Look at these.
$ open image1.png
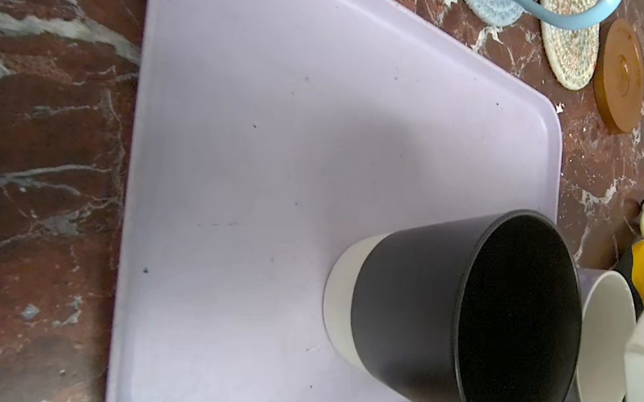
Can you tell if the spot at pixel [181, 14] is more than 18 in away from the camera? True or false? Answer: false
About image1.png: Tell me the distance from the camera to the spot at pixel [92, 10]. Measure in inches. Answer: 7.5
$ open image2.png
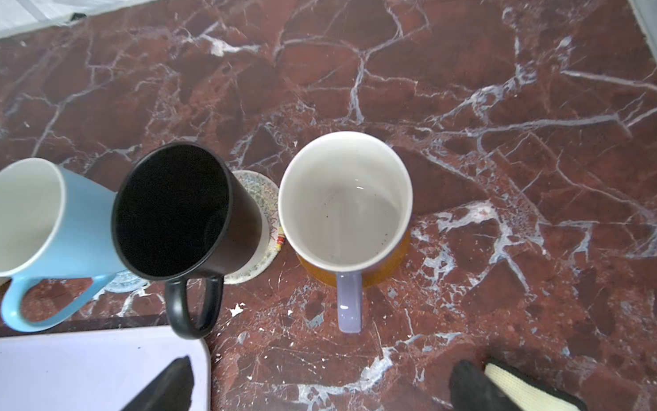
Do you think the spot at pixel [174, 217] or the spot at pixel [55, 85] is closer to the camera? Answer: spot at pixel [174, 217]
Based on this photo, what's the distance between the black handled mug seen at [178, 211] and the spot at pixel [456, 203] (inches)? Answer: 9.6
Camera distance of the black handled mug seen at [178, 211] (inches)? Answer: 9.9
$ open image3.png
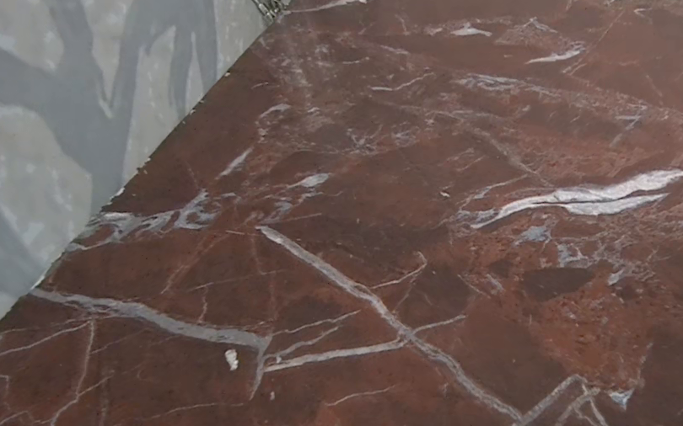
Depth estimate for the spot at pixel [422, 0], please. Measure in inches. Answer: 15.1
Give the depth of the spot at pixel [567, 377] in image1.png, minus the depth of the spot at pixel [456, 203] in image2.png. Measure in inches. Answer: -4.0
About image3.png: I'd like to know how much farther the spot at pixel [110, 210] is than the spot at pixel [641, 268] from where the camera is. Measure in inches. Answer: 4.0
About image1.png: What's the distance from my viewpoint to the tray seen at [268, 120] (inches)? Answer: 8.7
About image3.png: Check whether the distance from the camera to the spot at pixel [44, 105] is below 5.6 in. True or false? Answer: false
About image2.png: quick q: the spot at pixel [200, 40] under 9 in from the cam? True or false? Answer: false
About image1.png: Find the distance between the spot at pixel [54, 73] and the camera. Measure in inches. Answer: 7.2
